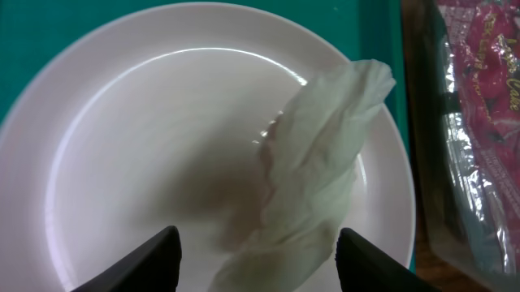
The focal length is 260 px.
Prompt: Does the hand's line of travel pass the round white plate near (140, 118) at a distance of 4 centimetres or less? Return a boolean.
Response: False

